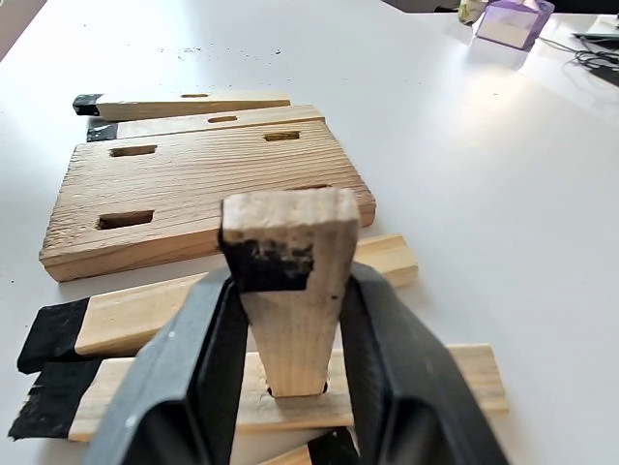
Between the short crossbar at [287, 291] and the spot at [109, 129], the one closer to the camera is the short crossbar at [287, 291].
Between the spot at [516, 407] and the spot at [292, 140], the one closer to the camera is the spot at [516, 407].
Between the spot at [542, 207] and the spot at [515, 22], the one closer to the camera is the spot at [542, 207].
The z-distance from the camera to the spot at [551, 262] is 22.0 centimetres.
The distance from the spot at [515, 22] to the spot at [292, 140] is 58.8 centimetres.
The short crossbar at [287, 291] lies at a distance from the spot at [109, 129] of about 29.0 centimetres.
